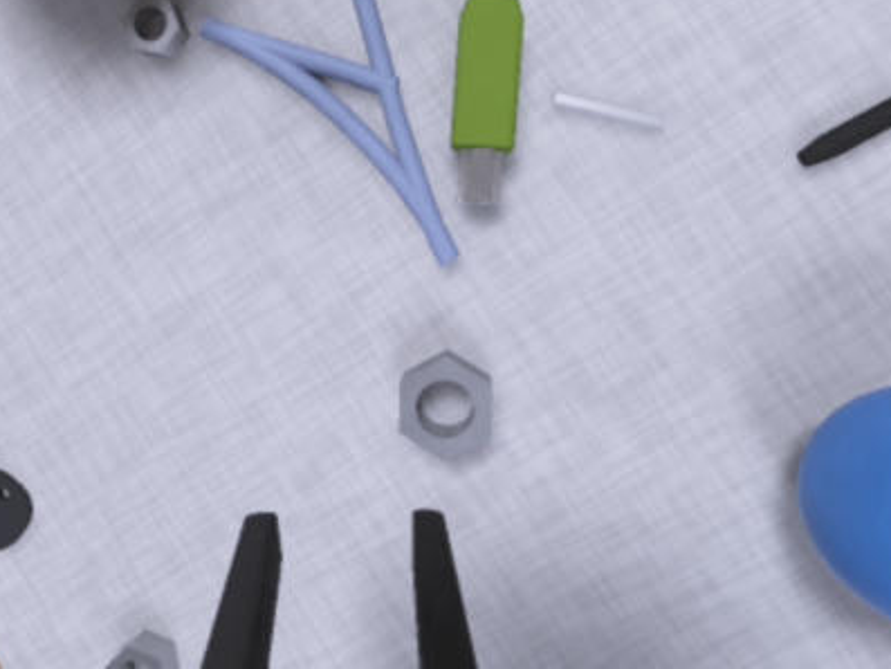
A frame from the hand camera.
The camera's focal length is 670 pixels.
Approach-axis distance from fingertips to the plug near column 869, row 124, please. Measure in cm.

9.1 centimeters

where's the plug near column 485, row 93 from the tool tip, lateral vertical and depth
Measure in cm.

right by 3.6 centimeters / up by 5.0 centimeters / forward by 10.3 centimeters

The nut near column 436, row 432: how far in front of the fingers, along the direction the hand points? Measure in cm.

6.6 centimeters

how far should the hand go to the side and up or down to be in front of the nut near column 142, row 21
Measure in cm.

left by 6.5 centimeters / up by 6.3 centimeters

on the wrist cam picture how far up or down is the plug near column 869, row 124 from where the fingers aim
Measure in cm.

up by 4.5 centimeters

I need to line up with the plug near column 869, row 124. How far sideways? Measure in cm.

right by 13.4 centimeters

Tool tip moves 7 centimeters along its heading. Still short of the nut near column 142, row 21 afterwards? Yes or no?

yes

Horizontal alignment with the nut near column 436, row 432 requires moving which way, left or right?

right

